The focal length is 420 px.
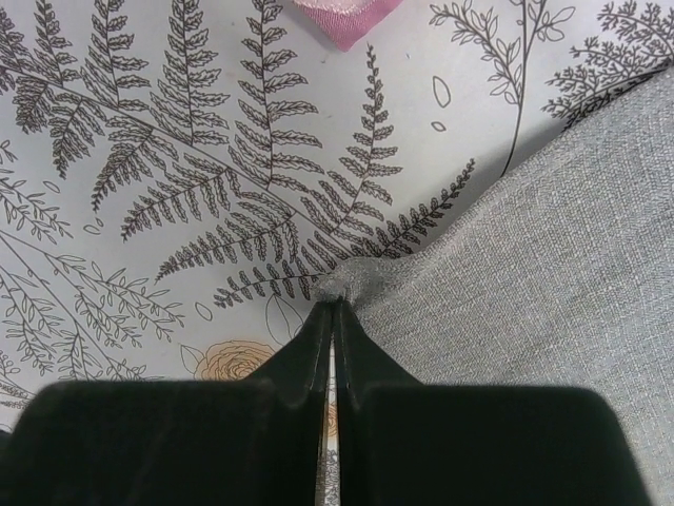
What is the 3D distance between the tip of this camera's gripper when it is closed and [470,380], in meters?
0.069

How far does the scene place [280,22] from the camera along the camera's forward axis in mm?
103

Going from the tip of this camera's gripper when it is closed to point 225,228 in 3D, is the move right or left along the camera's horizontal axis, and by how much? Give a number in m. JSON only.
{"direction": "left", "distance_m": 0.035}

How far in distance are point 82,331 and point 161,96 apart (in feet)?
0.329

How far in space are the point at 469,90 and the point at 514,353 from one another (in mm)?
104

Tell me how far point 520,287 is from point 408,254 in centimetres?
4.3

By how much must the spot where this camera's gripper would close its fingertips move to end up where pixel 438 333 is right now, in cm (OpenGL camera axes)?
(4.0, -1.0, -0.9)

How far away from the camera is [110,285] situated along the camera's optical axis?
14.7 cm

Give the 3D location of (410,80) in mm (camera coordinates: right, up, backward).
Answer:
(19, 47, -110)

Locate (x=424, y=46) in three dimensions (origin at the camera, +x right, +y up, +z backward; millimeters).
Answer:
(22, 54, -105)

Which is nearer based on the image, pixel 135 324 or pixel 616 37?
pixel 616 37

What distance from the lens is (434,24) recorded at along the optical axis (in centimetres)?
10.3

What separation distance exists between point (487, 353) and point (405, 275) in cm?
5.2

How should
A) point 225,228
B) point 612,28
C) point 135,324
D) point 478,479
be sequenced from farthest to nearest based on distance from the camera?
point 135,324
point 225,228
point 612,28
point 478,479

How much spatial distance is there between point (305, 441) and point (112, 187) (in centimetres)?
11.0

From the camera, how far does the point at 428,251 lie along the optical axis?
0.138 m

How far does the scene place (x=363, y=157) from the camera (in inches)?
4.77

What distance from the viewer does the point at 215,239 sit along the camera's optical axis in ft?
0.448

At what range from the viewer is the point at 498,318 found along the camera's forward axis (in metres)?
0.154

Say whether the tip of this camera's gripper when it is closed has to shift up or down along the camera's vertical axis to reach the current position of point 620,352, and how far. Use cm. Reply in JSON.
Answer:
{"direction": "down", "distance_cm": 1.8}

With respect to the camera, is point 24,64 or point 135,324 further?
point 135,324

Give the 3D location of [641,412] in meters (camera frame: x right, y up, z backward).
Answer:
(0.135, -0.069, -0.182)

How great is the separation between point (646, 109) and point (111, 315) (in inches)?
7.32

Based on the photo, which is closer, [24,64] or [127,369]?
[24,64]

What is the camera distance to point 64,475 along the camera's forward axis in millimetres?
30

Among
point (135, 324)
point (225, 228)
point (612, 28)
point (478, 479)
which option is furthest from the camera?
point (135, 324)

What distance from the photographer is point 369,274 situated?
0.142m
